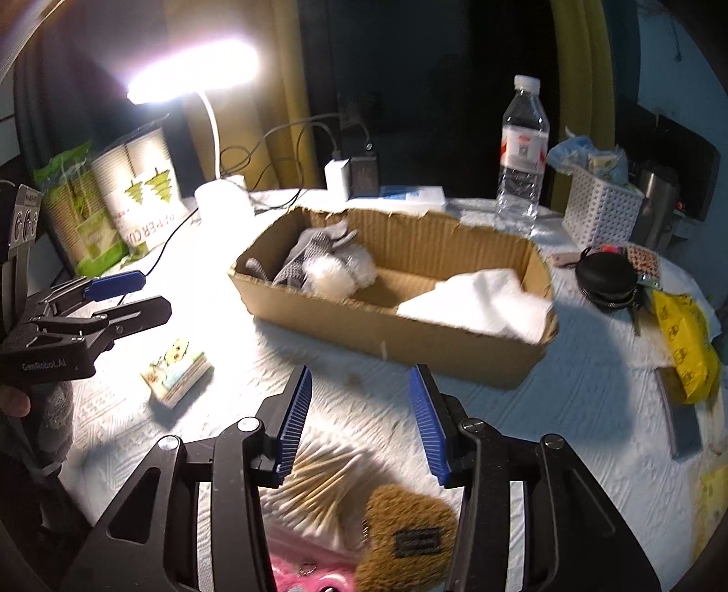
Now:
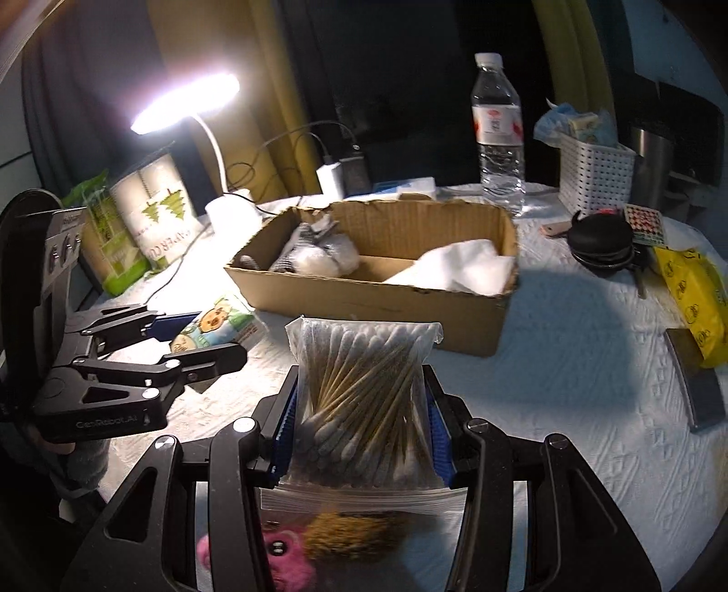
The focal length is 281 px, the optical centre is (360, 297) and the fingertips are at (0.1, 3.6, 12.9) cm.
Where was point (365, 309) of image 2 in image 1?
[400, 340]
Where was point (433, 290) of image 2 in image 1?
[486, 335]
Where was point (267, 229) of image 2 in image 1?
[273, 229]
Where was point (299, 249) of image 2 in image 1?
[313, 259]
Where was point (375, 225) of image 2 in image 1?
[394, 238]
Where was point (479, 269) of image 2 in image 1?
[512, 307]
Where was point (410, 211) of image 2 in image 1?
[436, 229]
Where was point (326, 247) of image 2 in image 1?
[344, 259]
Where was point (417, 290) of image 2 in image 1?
[469, 334]
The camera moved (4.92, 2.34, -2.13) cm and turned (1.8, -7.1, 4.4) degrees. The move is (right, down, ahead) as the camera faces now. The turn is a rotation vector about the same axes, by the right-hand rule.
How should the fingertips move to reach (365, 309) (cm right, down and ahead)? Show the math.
Same point in image 1: (400, 340)
Lens distortion: small
With the camera's turn undone = (400, 340) rotated by (-1.8, 7.1, -4.4) degrees = (440, 346)
Shift in x = 440 - 365 = 75 px
Pixels from centre = 440 - 360 = 80 px
Depth = (focal length × move right - pixels from centre × move ahead) / shift = (281 × 4.92 - 80 × (-2.13)) / 75 = (1382.52 - (-170.4)) / 75 = 1552.92 / 75 = 20.7 cm
Right of the camera = (x - centre x) × depth / focal length = (365 - 360) × 20.7 / 281 = 0.4 cm
Down from the camera = (y - centre y) × depth / focal length = (309 - 297) × 20.7 / 281 = 0.9 cm
From the fingertips = (right, down, depth) - fingertips = (0.4, 0.9, 20.7) - (0.1, 3.6, 12.9) = (0.3, -2.7, 7.8) cm
Between the fingers? no
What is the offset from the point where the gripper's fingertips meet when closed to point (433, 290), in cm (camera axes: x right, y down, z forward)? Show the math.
Same point in image 1: (486, 335)
Lens distortion: too large to triangulate
Depth by eye ≈ 16.1 cm
Right of the camera = (x - centre x) × depth / focal length = (433 - 360) × 16.1 / 281 = 4.2 cm
Down from the camera = (y - centre y) × depth / focal length = (290 - 297) × 16.1 / 281 = -0.4 cm
From the fingertips = (right, down, depth) - fingertips = (4.2, -0.4, 16.1) - (0.1, 3.6, 12.9) = (4.1, -4.0, 3.2) cm
Between the fingers? no
